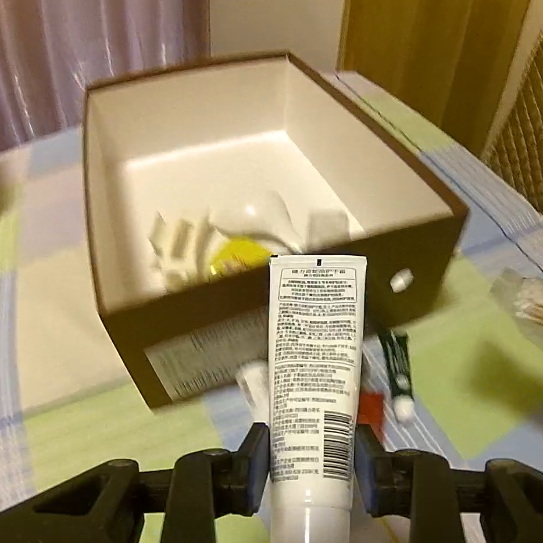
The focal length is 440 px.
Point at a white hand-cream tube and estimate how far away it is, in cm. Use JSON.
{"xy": [313, 364], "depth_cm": 13.7}
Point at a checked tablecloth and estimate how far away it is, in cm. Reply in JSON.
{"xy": [2, 318], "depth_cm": 33.6}
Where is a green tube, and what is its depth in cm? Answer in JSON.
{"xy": [398, 374], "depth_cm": 33.4}
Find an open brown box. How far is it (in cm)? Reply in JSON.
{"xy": [186, 176], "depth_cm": 47.3}
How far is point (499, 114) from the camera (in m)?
0.982
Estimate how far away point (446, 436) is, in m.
0.313
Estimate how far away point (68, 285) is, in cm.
36.7
